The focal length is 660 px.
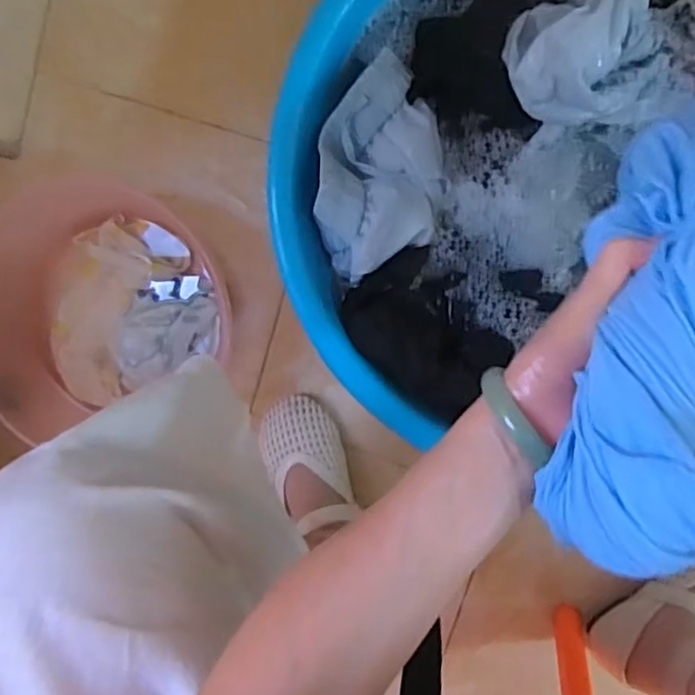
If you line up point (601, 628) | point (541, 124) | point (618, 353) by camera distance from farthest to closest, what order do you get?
point (601, 628), point (541, 124), point (618, 353)

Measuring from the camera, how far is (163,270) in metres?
0.719

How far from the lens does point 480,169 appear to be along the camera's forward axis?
559 mm

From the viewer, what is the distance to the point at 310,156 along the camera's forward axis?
0.558 m

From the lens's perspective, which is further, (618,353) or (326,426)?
(326,426)

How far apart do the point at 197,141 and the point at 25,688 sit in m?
0.540

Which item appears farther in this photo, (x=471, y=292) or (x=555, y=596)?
(x=555, y=596)

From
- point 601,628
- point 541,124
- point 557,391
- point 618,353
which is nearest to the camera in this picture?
point 618,353

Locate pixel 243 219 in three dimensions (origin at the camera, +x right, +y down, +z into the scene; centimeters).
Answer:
(-11.6, -14.3, 73.3)

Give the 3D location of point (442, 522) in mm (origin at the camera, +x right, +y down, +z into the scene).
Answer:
(47, 87, 328)

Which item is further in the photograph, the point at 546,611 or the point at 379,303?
the point at 546,611

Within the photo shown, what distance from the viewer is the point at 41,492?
34.5cm

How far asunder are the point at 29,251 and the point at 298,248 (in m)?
0.329

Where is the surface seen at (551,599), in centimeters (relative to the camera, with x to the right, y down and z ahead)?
(22.6, 27.9, 73.1)

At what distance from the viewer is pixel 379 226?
1.747 ft

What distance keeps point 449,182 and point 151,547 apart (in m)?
0.375

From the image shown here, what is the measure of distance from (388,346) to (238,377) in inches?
9.46

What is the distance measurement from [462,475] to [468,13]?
0.407 meters

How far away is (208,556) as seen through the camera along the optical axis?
0.400m

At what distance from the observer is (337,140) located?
56.0cm

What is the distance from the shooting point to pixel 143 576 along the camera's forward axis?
0.354 metres

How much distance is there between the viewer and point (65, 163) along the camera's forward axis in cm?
69.6

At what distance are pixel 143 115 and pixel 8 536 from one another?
488mm
